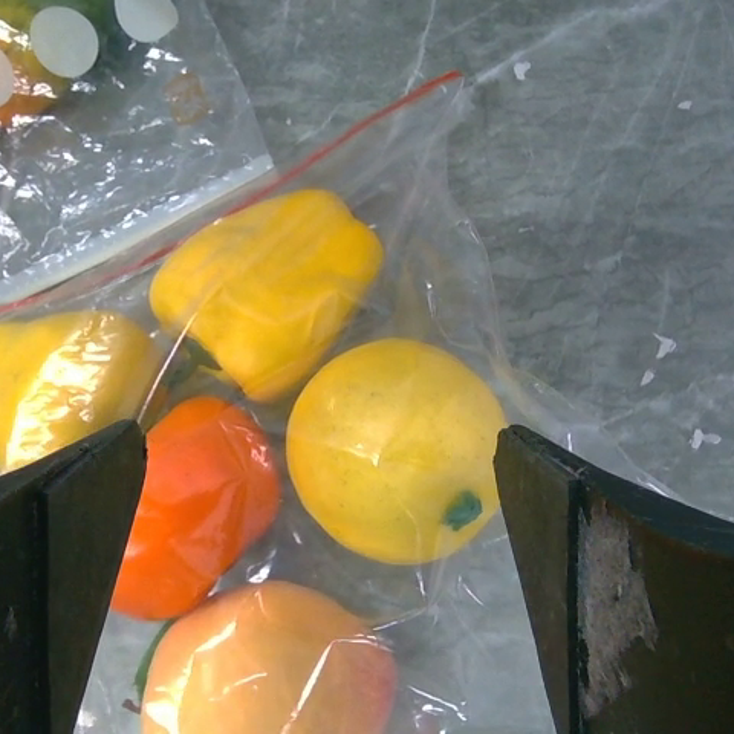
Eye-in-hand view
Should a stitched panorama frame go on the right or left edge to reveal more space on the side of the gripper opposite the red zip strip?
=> left
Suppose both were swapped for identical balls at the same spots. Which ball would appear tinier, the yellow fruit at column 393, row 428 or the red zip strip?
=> the red zip strip
